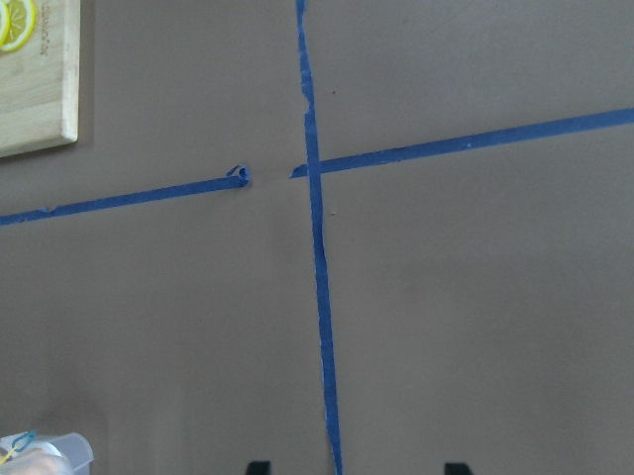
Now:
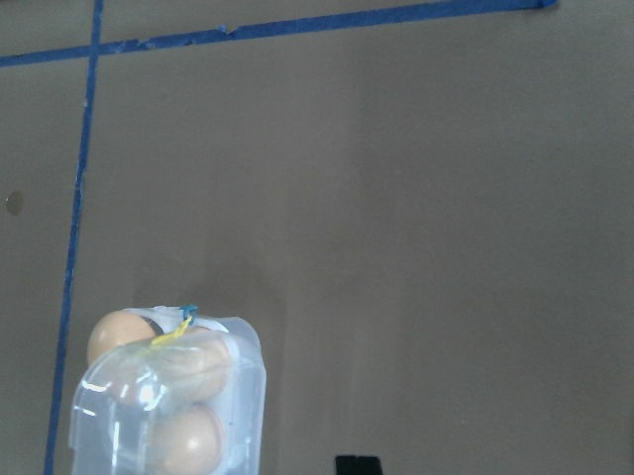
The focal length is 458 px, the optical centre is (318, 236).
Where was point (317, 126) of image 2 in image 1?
[115, 278]
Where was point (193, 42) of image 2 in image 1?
[25, 219]
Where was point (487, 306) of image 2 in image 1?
[235, 399]
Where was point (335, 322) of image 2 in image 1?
[141, 426]
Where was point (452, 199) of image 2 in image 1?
[205, 324]
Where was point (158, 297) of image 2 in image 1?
[16, 424]
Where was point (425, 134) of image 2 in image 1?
[183, 278]
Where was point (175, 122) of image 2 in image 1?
[17, 282]
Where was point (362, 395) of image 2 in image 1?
out of view
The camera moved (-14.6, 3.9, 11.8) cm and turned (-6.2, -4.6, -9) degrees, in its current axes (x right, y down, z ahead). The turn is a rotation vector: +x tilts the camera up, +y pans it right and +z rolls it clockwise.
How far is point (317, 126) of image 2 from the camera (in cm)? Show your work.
In image 1: (115, 278)
Lens distortion: small
With the camera's turn undone = (115, 278) rotated by (6.2, 4.6, 9) degrees = (157, 200)
Shift in x = 157 − 317 = -160 px
Pixels from centre = 157 − 318 = -161 px
Depth = (focal length × move right − pixels from centre × move ahead) / shift = (458 × (-14.6) − (-161) × 11.8) / (-160) = (-6686.8 − (-1899.8)) / (-160) = -4787 / (-160) = 29.9 cm
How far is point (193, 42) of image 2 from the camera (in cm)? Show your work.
In image 1: (25, 219)
Lens distortion: small
With the camera's turn undone = (25, 219) rotated by (6.2, 4.6, 9) degrees = (80, 129)
Shift in x = 80 − 193 = -113 px
Pixels from centre = 80 − 318 = -238 px
Depth = (focal length × move right − pixels from centre × move ahead) / shift = (458 × (-14.6) − (-238) × 11.8) / (-113) = (-6686.8 − (-2808.4)) / (-113) = -3878.4 / (-113) = 34.3 cm
